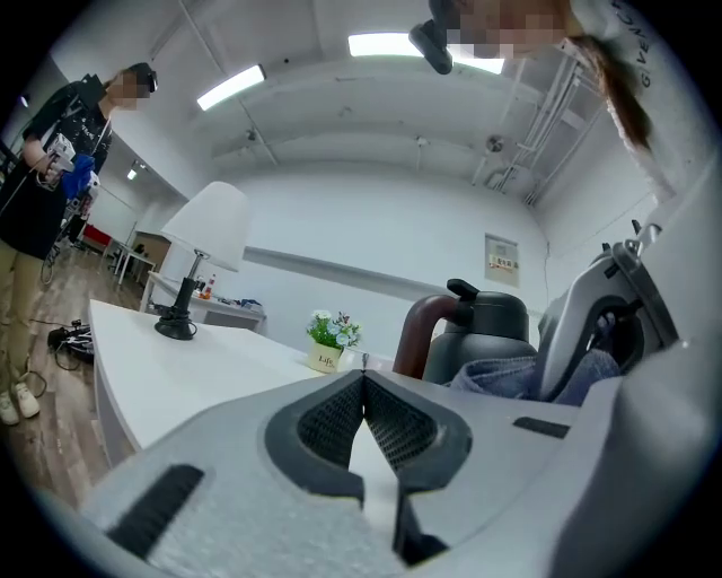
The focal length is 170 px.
[INFO] the kettle at (486,327) camera depth: 0.5 feet
[INFO] 3D distance between the kettle at (486,327) and pixel (449,161): 8.4 feet
[INFO] pixel (451,273) vs pixel (323,358) closest: pixel (323,358)
[INFO] pixel (323,358) / pixel (378,254) distance: 4.6 feet
[INFO] pixel (307,132) distance from viewpoint: 6.1 feet
[INFO] more distant: pixel (387,171) or pixel (378,254): pixel (387,171)
